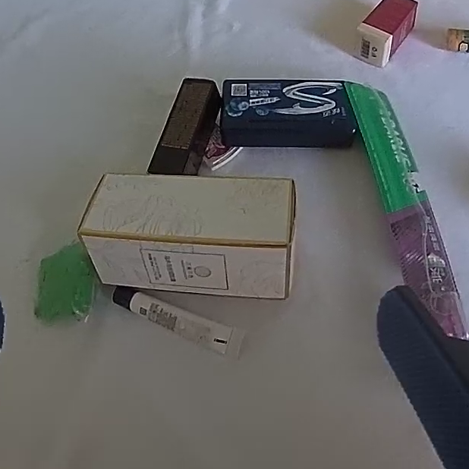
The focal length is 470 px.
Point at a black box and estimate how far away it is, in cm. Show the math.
Location: (184, 136)
Edge pixels: (166, 121), (210, 137)
Span in the image = √((210 − 166)² + (137 − 121)²) = 47 px
Actual span ≈ 3.0 cm
Depth = focal length × actual span ÷ span in the image = 470 × 3.0 ÷ 47 = 30.0 cm
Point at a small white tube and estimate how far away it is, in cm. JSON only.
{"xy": [180, 323], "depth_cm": 24.7}
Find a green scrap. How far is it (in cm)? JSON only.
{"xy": [60, 283], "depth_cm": 26.9}
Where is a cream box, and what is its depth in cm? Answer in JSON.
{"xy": [190, 240], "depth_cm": 22.7}
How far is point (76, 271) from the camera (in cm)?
27.0
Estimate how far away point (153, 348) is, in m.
0.25
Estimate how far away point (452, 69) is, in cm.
32.8
